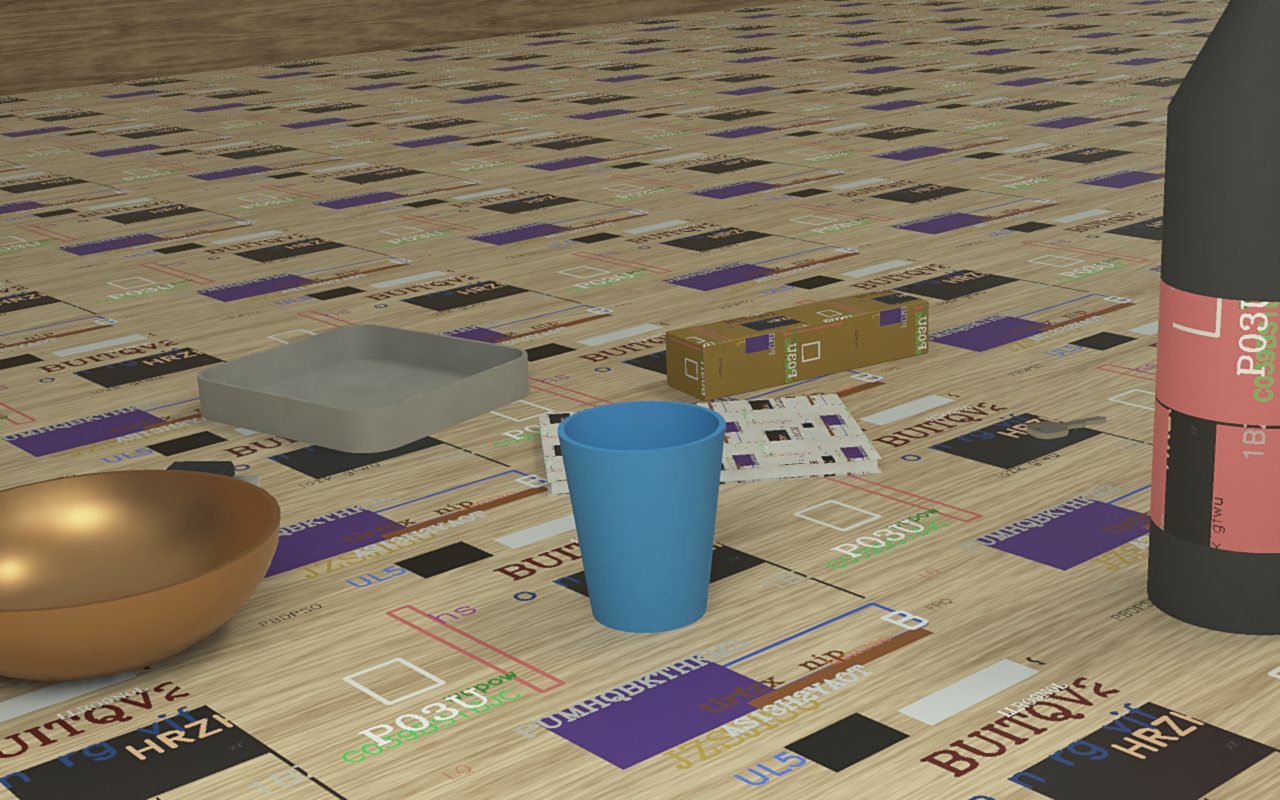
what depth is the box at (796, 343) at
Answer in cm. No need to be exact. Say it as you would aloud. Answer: one hundred twenty-three centimetres
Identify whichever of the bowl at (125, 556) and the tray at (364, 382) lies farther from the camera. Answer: the tray
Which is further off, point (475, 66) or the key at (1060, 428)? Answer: point (475, 66)
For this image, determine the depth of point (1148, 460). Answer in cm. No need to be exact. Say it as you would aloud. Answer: one hundred five centimetres
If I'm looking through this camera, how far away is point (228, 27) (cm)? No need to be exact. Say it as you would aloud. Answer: three hundred twenty-nine centimetres
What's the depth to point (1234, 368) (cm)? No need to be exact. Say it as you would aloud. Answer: seventy-nine centimetres
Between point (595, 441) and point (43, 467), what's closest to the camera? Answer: point (595, 441)
